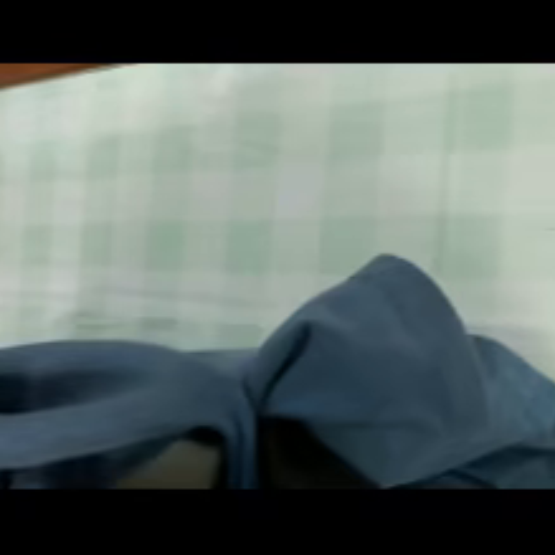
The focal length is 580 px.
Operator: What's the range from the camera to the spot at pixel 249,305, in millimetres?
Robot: Somewhere near 434mm.
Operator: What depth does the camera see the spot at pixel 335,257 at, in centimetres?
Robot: Its depth is about 40.7cm.
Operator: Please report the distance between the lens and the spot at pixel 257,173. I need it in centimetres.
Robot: Looks like 44.4cm.
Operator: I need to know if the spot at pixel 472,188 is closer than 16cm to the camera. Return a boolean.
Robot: False
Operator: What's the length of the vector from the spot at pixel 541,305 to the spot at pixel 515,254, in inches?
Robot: It's about 1.3in.
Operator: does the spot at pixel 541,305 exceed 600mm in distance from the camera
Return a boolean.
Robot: False
